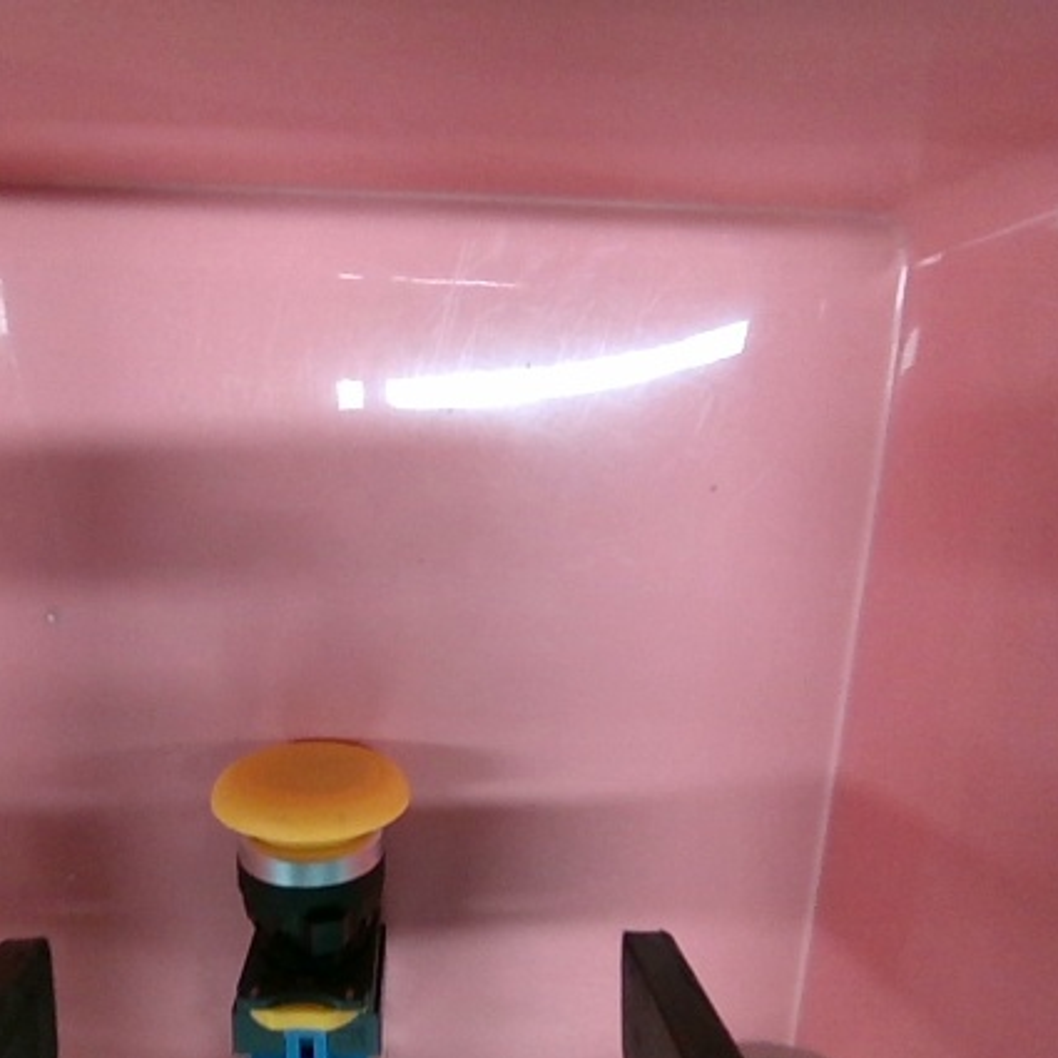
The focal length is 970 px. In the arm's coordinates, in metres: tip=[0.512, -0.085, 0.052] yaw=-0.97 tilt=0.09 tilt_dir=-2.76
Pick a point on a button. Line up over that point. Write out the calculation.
Button: at (309, 974)
Going straight down, the gripper lands at: (346, 888)
Error right in the picture ≈ -0.008 m
Error up in the picture ≈ -0.019 m
Picture right, in the arm's axes = (cos(yaw), sin(yaw)) = (cos(-0.97), sin(-0.97)) = (0.565, -0.825)
Picture up, in the arm's axes = (-sin(yaw), cos(yaw)) = (0.825, 0.565)
Move = error right × picture right + error up × picture up = -0.008 × (0.565, -0.825) + (-0.019) × (0.825, 0.565) = (-0.020, -0.004) m
Goal = tip + move = (0.512, -0.085) + (-0.020, -0.004) = (0.492, -0.089) m
Length of the move = √((-0.020)² + (-0.004)²) = 0.02040 m
Lined up before the move (within 0.02 m)? 0.02040 ≥ 0.02, so no
